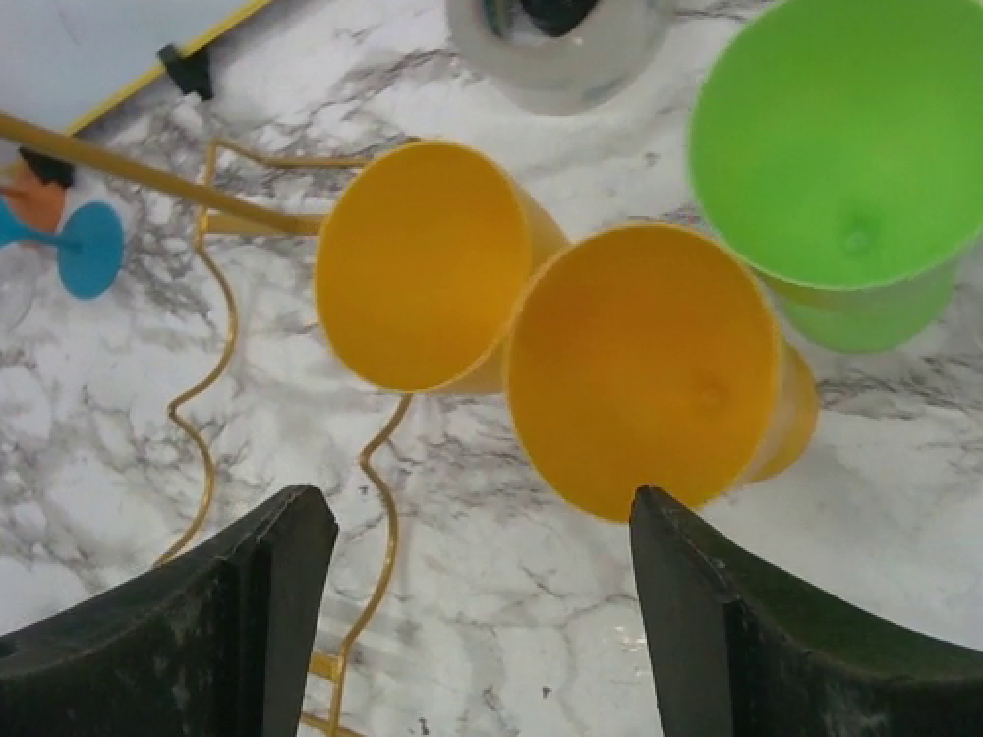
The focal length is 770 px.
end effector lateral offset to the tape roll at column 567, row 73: right by 0.038 metres
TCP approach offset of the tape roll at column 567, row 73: 0.286 metres
